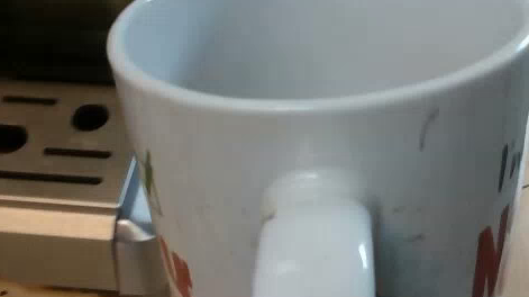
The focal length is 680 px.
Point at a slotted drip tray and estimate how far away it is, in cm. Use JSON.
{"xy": [32, 196], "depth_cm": 32.7}
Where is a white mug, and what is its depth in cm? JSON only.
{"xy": [365, 188], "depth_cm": 11.1}
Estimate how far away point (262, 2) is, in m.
0.162
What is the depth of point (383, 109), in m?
0.103
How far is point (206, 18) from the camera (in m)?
0.159
